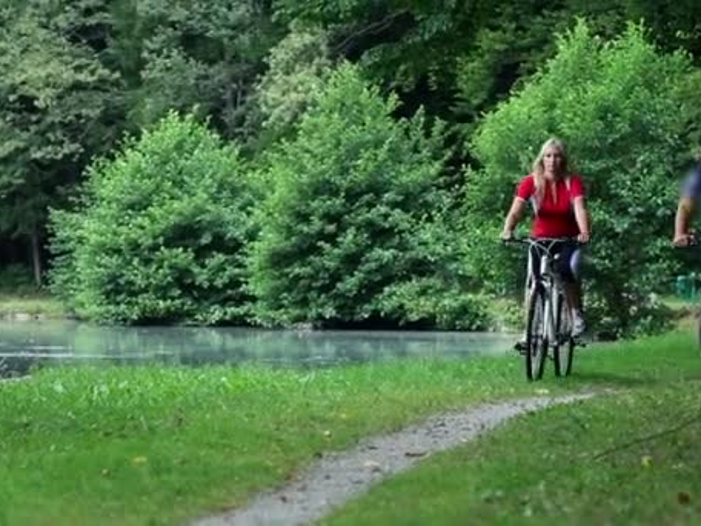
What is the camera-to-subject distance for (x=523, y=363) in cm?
1708

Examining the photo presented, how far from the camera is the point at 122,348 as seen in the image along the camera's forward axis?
36345 millimetres

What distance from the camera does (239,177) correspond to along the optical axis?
55.1 meters

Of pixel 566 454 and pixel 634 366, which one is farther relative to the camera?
pixel 634 366

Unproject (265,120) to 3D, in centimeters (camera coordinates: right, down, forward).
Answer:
(-324, -540, 5951)

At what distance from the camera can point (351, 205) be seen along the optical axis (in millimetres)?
47946

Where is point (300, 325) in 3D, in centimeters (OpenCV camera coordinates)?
(-151, 188, 4736)

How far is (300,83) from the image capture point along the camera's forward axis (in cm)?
5595

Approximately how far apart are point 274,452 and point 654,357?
29.3 feet

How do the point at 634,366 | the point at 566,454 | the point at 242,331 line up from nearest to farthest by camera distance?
1. the point at 566,454
2. the point at 634,366
3. the point at 242,331

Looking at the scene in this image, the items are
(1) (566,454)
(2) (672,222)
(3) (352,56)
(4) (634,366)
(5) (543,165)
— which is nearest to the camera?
(1) (566,454)

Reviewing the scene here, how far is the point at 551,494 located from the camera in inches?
278

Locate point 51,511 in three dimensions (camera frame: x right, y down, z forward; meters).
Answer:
(-1.38, 1.15, 7.21)

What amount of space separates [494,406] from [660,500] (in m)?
5.31

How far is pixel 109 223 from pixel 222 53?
12767mm

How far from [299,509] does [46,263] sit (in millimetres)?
65186

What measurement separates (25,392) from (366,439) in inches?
223

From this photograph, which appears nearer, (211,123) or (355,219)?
(355,219)

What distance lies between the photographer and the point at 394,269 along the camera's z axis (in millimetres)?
46782

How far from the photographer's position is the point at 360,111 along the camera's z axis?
49671 millimetres

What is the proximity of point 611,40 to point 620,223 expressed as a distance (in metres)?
8.09

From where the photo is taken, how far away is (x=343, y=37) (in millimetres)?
57505

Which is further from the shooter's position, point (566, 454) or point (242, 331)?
point (242, 331)
